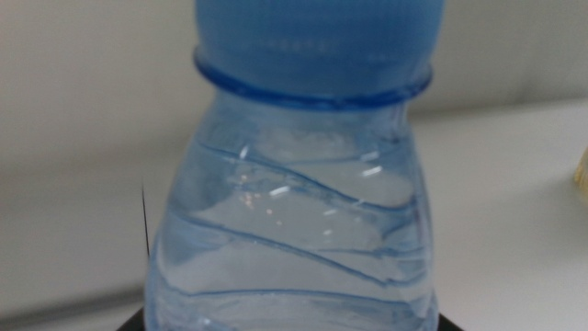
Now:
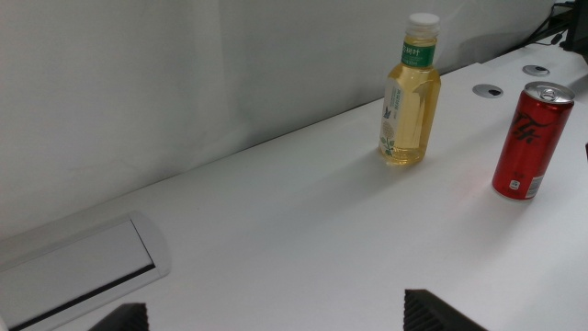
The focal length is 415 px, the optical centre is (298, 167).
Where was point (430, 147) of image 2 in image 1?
out of view
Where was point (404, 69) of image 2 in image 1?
out of view
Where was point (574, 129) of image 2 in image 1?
out of view
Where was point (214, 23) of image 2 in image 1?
out of view
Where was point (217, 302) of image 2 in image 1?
out of view
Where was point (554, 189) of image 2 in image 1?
out of view
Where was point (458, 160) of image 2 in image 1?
out of view
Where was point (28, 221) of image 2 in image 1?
out of view
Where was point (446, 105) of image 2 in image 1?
out of view
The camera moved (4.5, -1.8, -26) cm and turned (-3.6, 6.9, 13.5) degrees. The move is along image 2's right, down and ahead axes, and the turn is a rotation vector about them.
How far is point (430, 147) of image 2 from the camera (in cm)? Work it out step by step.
In image 1: out of view, so can't triangulate
Depth ≈ 56.5 cm
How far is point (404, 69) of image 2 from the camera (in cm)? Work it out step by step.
In image 1: out of view, so can't triangulate
Depth ≈ 50.6 cm
